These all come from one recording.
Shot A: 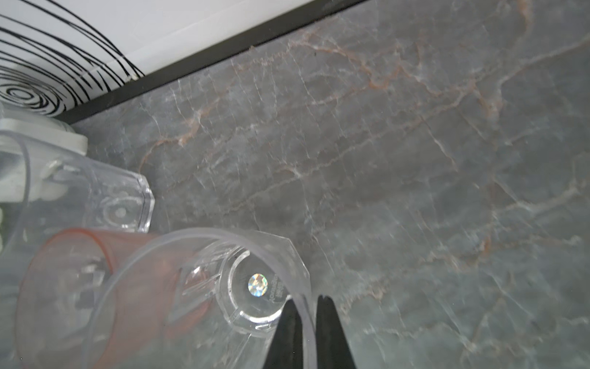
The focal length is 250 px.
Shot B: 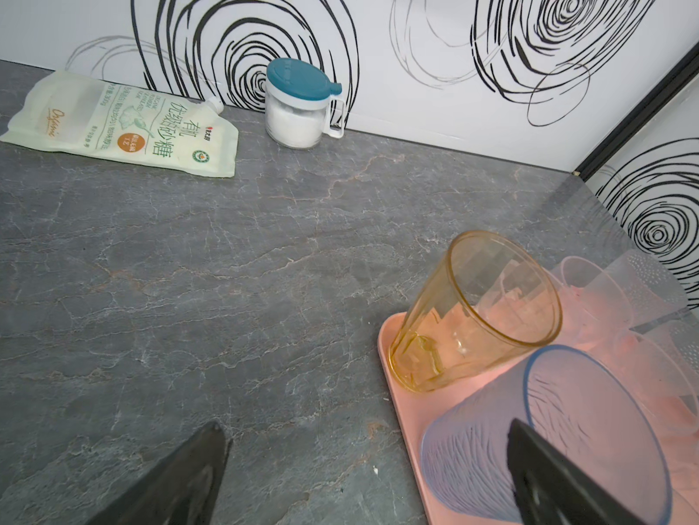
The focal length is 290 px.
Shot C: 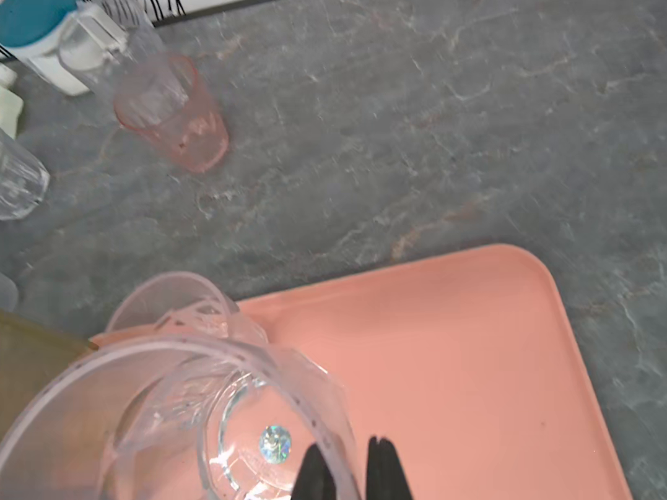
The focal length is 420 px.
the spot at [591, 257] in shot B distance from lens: 49.8 cm
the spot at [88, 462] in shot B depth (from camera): 19.8 cm
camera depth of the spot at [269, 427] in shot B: 23.3 cm
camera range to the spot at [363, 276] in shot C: 31.5 cm
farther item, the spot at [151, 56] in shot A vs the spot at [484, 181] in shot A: the spot at [151, 56] in shot A
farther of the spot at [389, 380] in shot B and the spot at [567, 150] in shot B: the spot at [567, 150] in shot B
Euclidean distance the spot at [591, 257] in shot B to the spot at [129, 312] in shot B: 66.4 cm
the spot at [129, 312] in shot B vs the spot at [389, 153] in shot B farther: the spot at [389, 153] in shot B
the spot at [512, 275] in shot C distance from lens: 29.8 cm
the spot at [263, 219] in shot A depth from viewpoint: 19.2 cm
